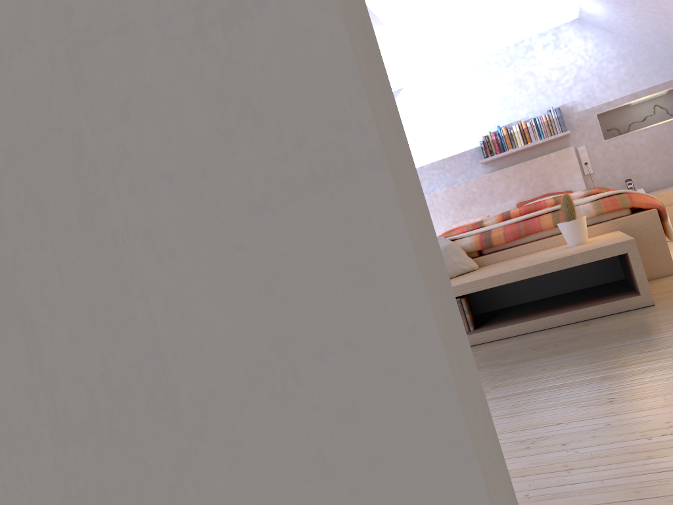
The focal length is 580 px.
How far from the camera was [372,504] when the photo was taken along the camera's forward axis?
37.6 inches

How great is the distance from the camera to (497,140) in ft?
19.7

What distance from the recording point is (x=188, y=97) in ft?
3.29

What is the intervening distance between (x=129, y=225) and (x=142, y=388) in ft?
1.00

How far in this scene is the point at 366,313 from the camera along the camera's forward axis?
0.93 meters

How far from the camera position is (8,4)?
1.12 m

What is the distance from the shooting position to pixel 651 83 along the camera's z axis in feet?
18.6

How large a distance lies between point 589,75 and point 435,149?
1.69 metres

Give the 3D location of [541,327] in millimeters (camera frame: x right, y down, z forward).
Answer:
(956, 347, 2714)

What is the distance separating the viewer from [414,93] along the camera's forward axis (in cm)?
646

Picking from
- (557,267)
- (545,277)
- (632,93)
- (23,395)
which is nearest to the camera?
(23,395)

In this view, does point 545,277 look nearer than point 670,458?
No

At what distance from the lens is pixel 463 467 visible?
35.4 inches

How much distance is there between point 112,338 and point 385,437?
0.55 meters

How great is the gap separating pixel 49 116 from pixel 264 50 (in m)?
0.46

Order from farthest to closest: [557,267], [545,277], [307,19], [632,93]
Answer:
[632,93] > [545,277] > [557,267] > [307,19]

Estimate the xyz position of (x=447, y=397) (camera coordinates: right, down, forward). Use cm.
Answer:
(17, 22, 90)

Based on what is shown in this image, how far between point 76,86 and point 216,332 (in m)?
0.53

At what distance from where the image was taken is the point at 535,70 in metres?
6.02

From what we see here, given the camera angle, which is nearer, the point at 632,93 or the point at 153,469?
the point at 153,469

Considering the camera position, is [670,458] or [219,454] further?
[670,458]

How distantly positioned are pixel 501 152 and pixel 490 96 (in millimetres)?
659

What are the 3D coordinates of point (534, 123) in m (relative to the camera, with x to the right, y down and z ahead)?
(2.00, -1.30, 5.88)
